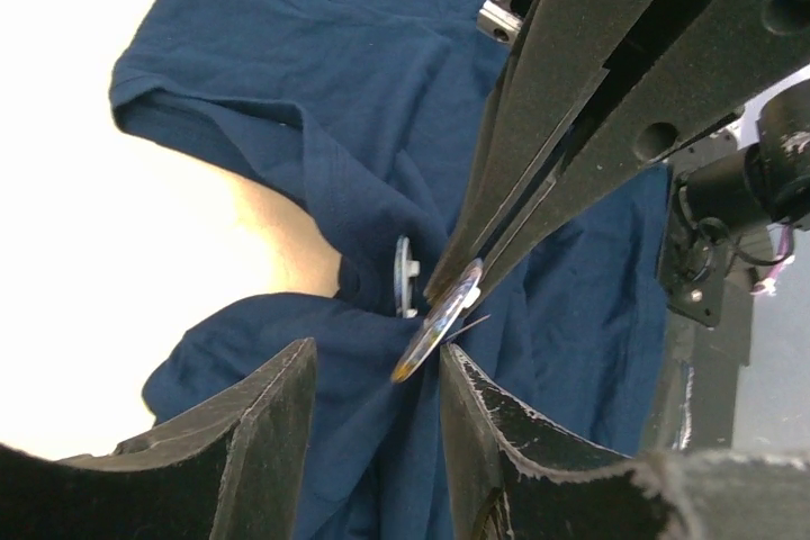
- Could you work out how far sideways the hand needs to shift to line up with the garment @ (320, 95)? Reply in plain English.
- Estimate: 1.8 inches left.
- how far do the fingers have to go forward to get to the garment @ (320, 95)
Reply in plain English.
- 8.4 inches from the fingertips.
